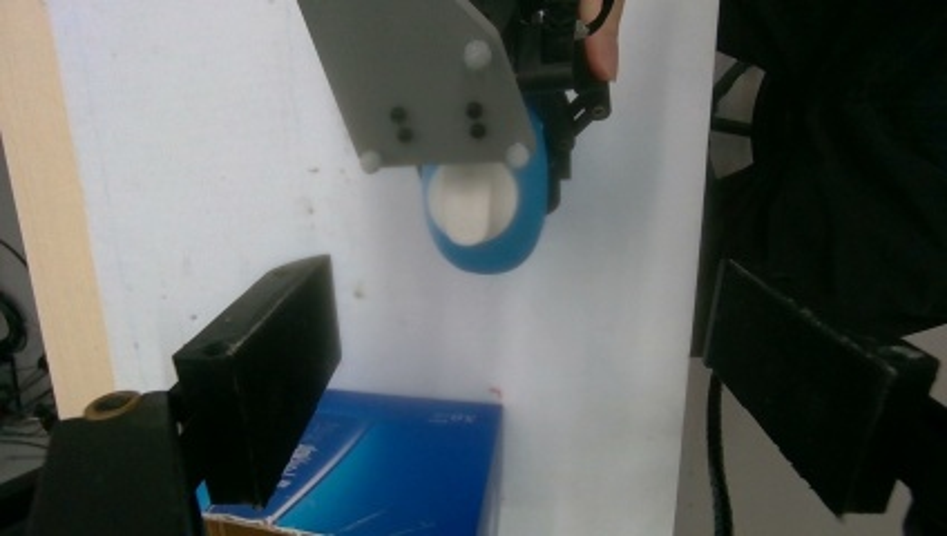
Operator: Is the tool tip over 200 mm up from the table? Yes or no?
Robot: yes
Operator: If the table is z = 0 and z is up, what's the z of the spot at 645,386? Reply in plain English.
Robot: It's 0 mm up.
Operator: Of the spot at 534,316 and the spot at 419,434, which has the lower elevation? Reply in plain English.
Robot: It's the spot at 534,316.
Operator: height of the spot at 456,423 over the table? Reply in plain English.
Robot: Its height is 36 mm.
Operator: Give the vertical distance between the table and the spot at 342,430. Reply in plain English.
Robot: Its height is 62 mm.
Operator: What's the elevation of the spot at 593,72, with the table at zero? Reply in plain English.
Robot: It's 165 mm up.
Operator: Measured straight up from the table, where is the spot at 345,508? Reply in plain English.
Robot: It's 137 mm up.
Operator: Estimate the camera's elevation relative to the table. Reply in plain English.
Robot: It's 362 mm up.
